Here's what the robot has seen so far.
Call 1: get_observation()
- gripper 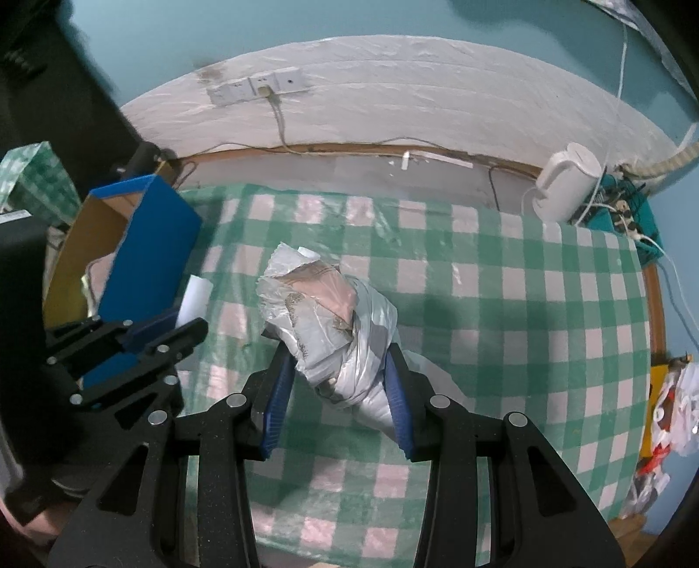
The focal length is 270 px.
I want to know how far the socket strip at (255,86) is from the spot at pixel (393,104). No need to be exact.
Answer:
Approx. 42 centimetres.
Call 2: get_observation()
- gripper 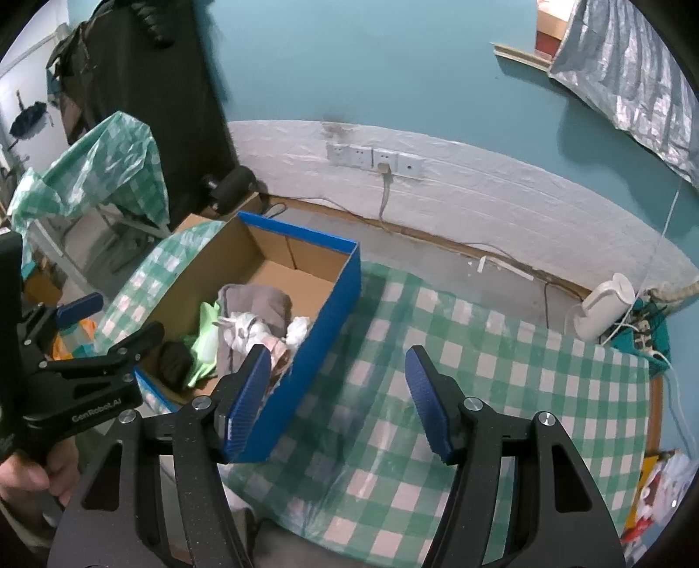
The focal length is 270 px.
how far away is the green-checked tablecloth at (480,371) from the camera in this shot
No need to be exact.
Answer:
Approx. 34 centimetres.
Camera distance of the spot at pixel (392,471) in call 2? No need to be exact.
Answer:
Approx. 27 centimetres.
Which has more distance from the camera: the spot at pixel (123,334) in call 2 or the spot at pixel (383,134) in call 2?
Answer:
The spot at pixel (383,134) in call 2.
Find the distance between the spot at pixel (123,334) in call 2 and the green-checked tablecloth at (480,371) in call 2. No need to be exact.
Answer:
Approx. 67 centimetres.
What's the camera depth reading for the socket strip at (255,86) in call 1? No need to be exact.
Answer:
Approx. 63 centimetres.
